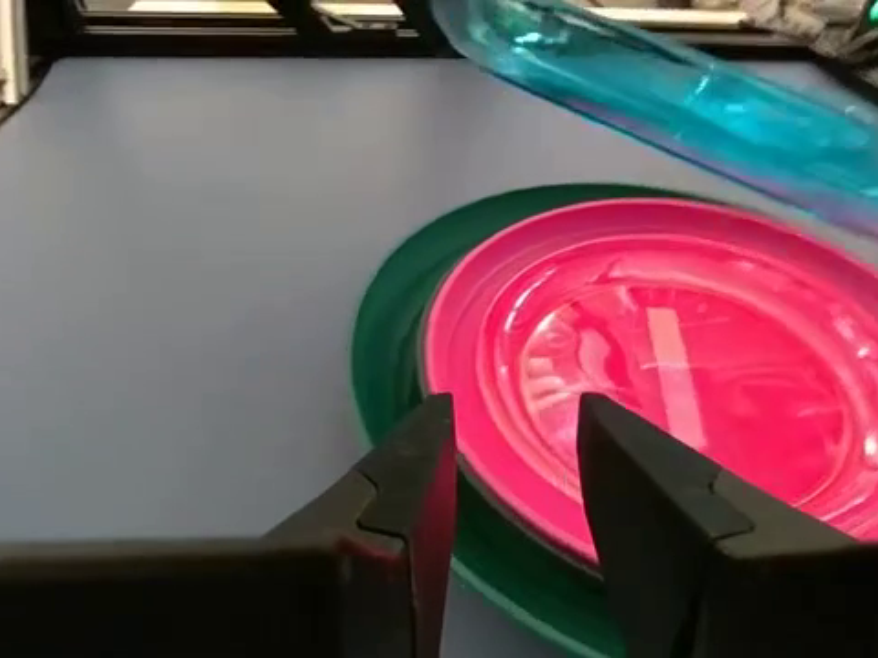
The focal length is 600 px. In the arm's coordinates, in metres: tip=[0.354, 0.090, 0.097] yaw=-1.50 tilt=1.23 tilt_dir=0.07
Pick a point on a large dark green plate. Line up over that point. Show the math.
Large dark green plate: pixel (547, 594)
Spot straight below the gripper: (505, 606)
Gap right in the image ≈ 0.012 m
Gap up in the image ≈ 0.005 m
Image right, in the arm's axes = (cos(yaw), sin(yaw)) = (cos(-1.50), sin(-1.50)) = (0.071, -0.997)
Image up, in the arm's axes = (-sin(yaw), cos(yaw)) = (0.997, 0.071)
Move = gap right × image right + gap up × image up = 0.012 × (0.071, -0.997) + 0.005 × (0.997, 0.071) = (0.006, -0.012) m
Target = tip + move = (0.354, 0.090) + (0.006, -0.012) = (0.360, 0.078) m
Length of the move = √(0.006² + (-0.012)²) = 0.013 m
Already lined up (within 0.02 m)? 0.013 < 0.02, so yes
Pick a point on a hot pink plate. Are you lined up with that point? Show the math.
Hot pink plate: pixel (657, 302)
Spot straight below the gripper: (505, 606)
Gap right in the image ≈ 0.073 m
Gap up in the image ≈ 0.136 m
Image right, in the arm's axes = (cos(yaw), sin(yaw)) = (cos(-1.50), sin(-1.50)) = (0.071, -0.997)
Image up, in the arm's axes = (-sin(yaw), cos(yaw)) = (0.997, 0.071)
Move = gap right × image right + gap up × image up = 0.073 × (0.071, -0.997) + 0.136 × (0.997, 0.071) = (0.141, -0.063) m
Target = tip + move = (0.354, 0.090) + (0.141, -0.063) = (0.495, 0.027) m
Length of the move = √(0.141² + (-0.063)²) = 0.154 m
Lined up (within 0.02 m)? 0.154 ≥ 0.02, so no
